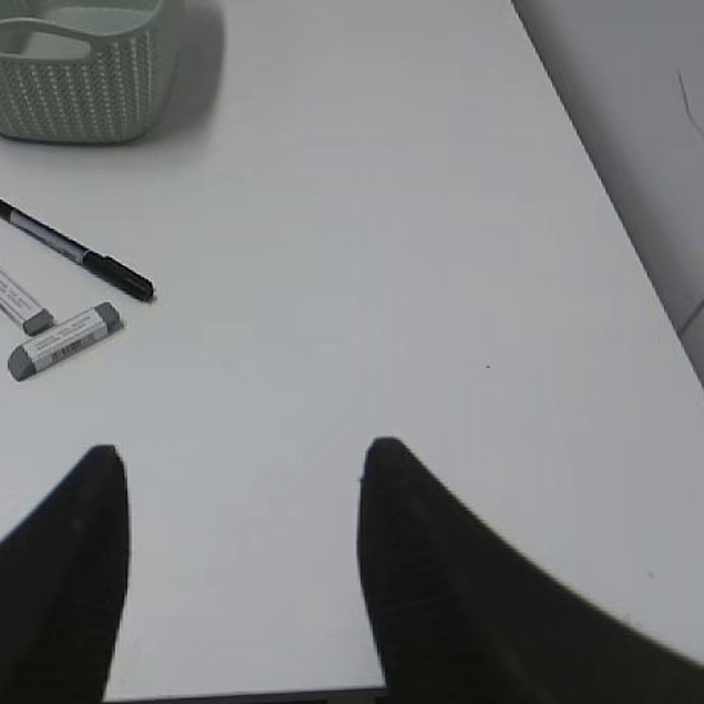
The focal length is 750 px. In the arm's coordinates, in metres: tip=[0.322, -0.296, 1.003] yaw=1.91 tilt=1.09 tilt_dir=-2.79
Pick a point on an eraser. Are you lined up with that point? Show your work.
Eraser: pixel (13, 299)
Going straight down, the gripper lands: below the picture
Error right in the picture ~ -0.133 m
Error up in the picture ~ 0.231 m
Picture right, in the arm's axes = (cos(yaw), sin(yaw)) = (cos(1.91), sin(1.91)) = (-0.333, 0.943)
Picture up, in the arm's axes = (-sin(yaw), cos(yaw)) = (-0.943, -0.333)
Move = error right * picture right + error up * picture up = -0.133 * (-0.333, 0.943) + 0.231 * (-0.943, -0.333) = (-0.174, -0.202) m
Goal = tip + move = (0.322, -0.296) + (-0.174, -0.202) = (0.148, -0.498) m
Distance to move = sqrt((-0.174)**2 + (-0.202)**2) = 0.267 m
Lined up (within 0.02 m)? 0.267 >= 0.02, so no
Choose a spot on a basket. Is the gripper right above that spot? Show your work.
Basket: pixel (49, 69)
Going straight down, the gripper lands: below the picture
Error right in the picture ~ -0.118 m
Error up in the picture ~ 0.367 m
Picture right, in the arm's axes = (cos(yaw), sin(yaw)) = (cos(1.91), sin(1.91)) = (-0.333, 0.943)
Picture up, in the arm's axes = (-sin(yaw), cos(yaw)) = (-0.943, -0.333)
Move = error right * picture right + error up * picture up = -0.118 * (-0.333, 0.943) + 0.367 * (-0.943, -0.333) = (-0.307, -0.233) m
Goal = tip + move = (0.322, -0.296) + (-0.307, -0.233) = (0.015, -0.529) m
Distance to move = sqrt((-0.307)**2 + (-0.233)**2) = 0.385 m
Lined up (within 0.02 m)? 0.385 >= 0.02, so no
